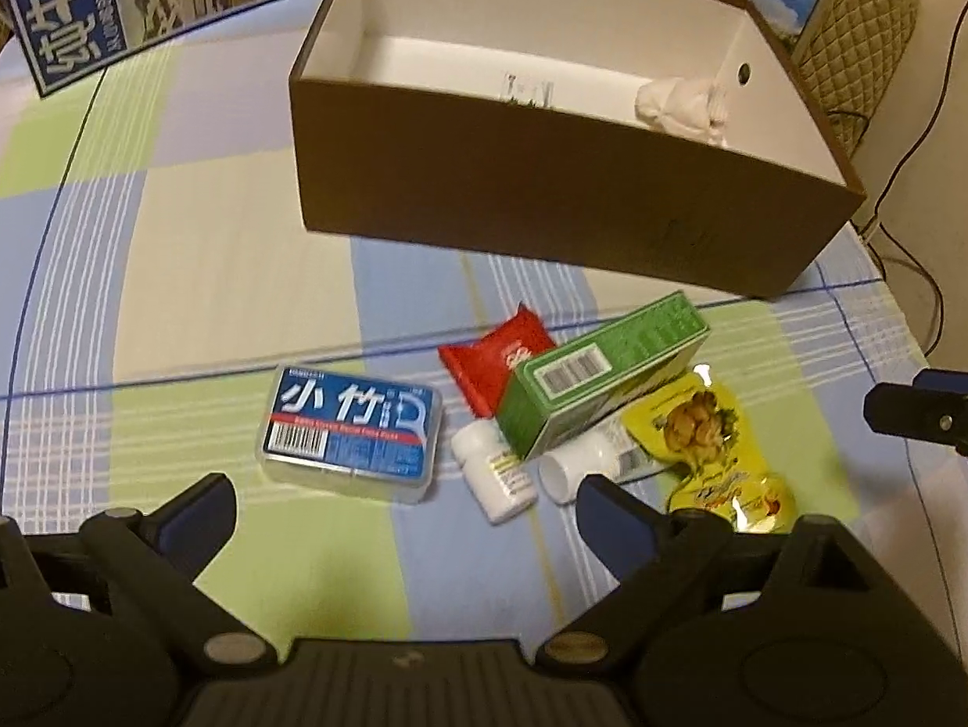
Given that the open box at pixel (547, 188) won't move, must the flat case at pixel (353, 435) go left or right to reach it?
right
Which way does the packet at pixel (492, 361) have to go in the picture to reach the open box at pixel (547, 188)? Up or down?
up
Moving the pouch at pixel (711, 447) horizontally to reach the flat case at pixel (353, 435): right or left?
left
